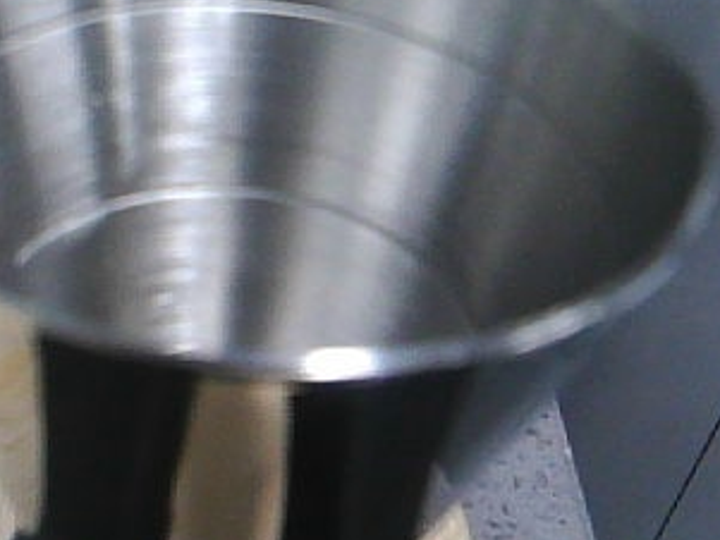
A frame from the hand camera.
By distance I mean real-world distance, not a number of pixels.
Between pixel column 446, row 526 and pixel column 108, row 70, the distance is 5.1 inches.
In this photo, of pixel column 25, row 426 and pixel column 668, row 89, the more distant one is pixel column 668, row 89.
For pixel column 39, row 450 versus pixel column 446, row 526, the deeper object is pixel column 446, row 526.
